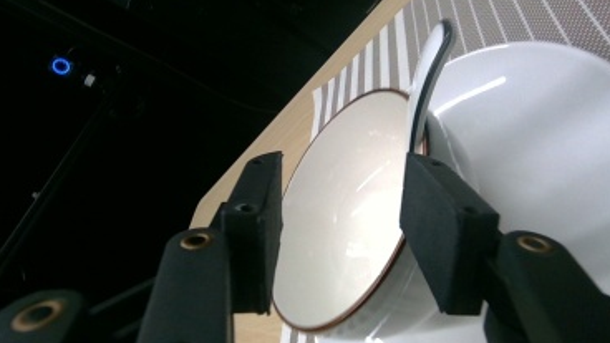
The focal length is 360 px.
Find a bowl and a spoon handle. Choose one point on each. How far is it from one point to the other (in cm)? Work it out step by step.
Bowl: pixel (338, 279), depth: about 18.6 cm
Spoon handle: pixel (430, 72), depth: about 11.8 cm
Offset across the image: about 9.5 cm
Depth offset = 18.6 - 11.8 = 6.8 cm
Distance = sqrt(offset across the image^2 + depth offset^2) = sqrt(9.5^2 + 6.8^2) = 11.7 cm
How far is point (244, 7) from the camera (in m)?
1.454
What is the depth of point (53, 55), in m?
1.329
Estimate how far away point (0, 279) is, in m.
0.988
